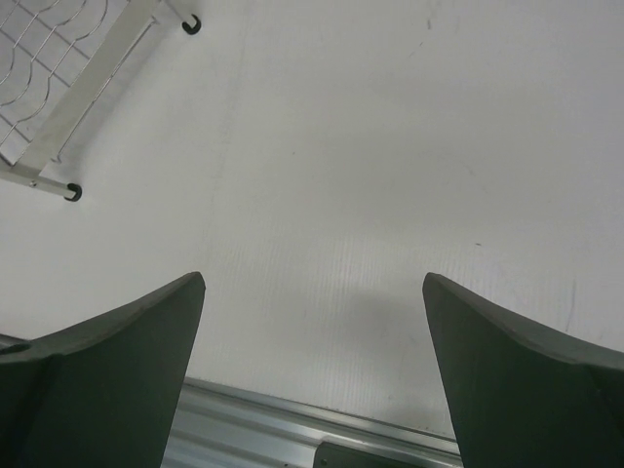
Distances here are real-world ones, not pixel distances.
Euclidean distance point 380,254 to point 494,139:
15.9 cm
point 337,54 / point 307,371 distance:
34.6 cm
point 337,54 distance from viewpoint:
42.3 cm
nearest pick (point 58,401, point 401,363):
Point 58,401
sensor-to-point 307,371 distance:
38.7 cm
range to point 380,48:
41.2 cm
